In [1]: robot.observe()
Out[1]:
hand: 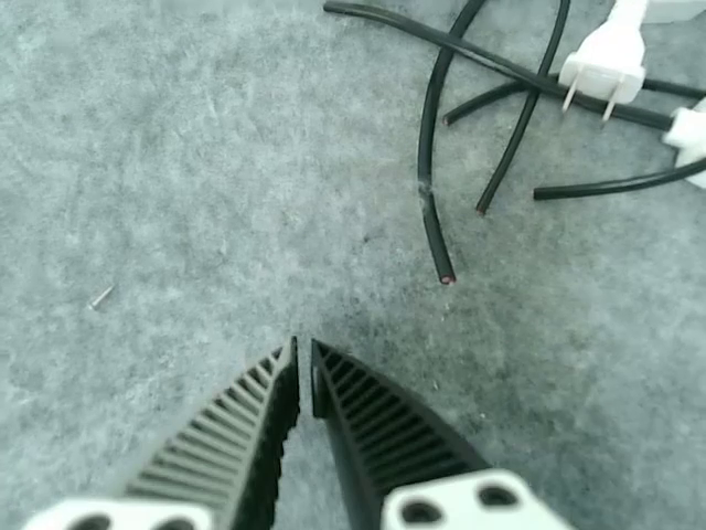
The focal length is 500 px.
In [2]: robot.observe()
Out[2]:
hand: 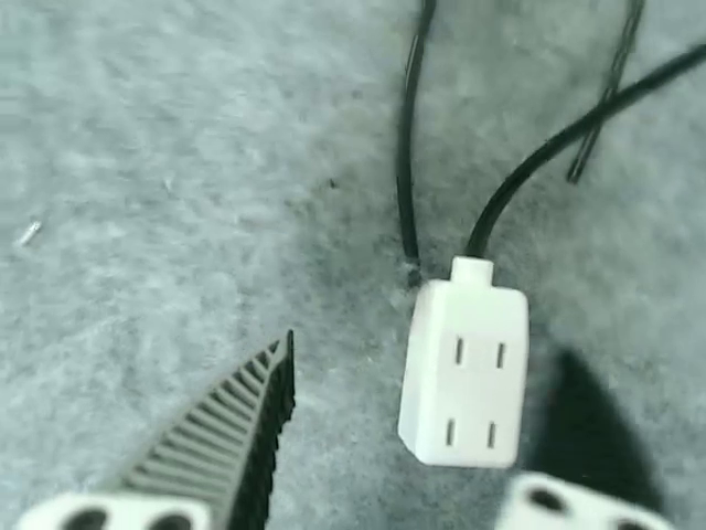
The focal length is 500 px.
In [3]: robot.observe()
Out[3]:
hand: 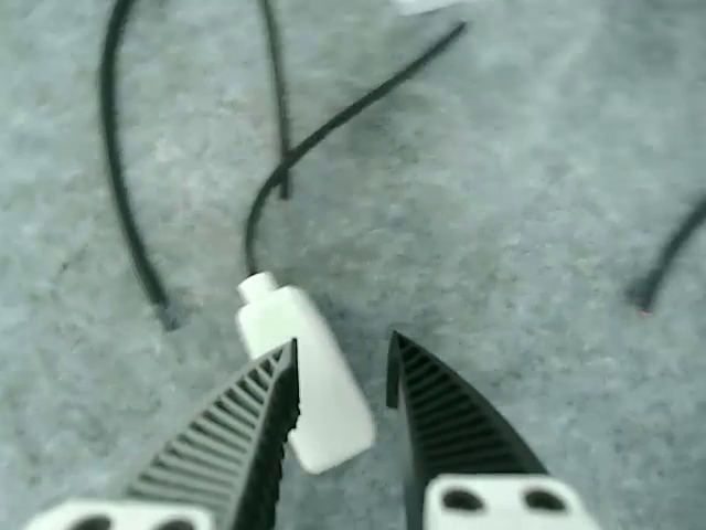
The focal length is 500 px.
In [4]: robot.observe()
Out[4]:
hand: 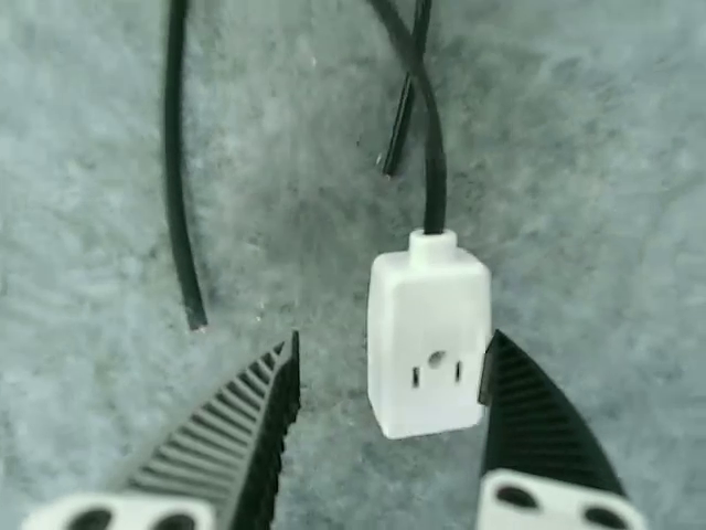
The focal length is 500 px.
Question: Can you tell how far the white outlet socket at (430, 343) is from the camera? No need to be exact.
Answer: 12 centimetres.

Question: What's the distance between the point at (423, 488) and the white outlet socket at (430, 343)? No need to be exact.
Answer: 7 centimetres.

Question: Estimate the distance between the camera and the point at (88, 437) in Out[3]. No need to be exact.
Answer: 15 centimetres.

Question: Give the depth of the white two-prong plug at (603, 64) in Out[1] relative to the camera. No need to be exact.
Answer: 15 centimetres.

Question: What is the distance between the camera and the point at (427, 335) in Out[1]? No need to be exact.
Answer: 15 centimetres.

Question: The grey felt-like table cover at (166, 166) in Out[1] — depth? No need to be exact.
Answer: 17 centimetres.

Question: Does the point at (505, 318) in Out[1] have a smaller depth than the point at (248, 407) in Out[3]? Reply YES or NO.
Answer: NO.

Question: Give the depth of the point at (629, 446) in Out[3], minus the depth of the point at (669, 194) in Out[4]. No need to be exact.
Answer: 3 centimetres.

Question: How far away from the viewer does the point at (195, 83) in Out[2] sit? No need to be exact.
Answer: 14 centimetres.

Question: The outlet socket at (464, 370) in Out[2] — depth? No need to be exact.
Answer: 13 centimetres.

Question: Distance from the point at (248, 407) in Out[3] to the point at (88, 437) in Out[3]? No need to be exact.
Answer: 8 centimetres.

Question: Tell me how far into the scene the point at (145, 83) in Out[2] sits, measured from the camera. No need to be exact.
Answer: 14 centimetres.

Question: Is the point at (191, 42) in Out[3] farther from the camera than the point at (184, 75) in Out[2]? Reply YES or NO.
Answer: YES.

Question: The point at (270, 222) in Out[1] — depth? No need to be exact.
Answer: 17 centimetres.

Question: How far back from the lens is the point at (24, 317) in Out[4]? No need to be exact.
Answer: 14 centimetres.

